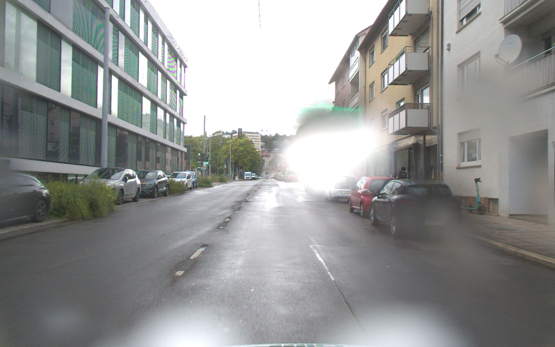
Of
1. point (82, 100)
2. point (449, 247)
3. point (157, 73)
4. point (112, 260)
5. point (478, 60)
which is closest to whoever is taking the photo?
point (112, 260)

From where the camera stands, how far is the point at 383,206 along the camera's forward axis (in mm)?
13463

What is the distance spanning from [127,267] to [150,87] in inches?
1546

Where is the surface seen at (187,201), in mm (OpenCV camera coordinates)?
(-5047, 1588, 24827)

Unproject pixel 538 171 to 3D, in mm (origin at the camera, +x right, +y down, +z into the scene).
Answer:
(8442, 41, 15356)

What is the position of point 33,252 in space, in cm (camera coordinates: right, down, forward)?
(-474, 148, 892)

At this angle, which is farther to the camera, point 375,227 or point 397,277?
point 375,227

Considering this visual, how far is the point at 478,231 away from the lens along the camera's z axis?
39.9 ft

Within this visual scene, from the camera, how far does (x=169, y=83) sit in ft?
175

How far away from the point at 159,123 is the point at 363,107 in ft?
70.5

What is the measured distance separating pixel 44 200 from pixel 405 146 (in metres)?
20.0

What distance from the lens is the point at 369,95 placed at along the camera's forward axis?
37.6 metres

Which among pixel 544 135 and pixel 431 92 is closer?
pixel 544 135

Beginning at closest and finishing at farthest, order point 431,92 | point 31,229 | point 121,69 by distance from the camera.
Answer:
point 31,229
point 431,92
point 121,69

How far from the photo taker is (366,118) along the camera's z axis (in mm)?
38551

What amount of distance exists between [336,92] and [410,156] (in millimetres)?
28718

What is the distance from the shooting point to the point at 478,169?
17.9 m

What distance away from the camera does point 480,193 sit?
16.9 m

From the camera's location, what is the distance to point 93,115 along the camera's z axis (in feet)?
97.1

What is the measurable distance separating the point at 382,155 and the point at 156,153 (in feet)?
80.1

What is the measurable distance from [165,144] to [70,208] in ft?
115

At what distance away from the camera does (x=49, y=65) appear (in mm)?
24359

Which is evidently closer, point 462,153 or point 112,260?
point 112,260
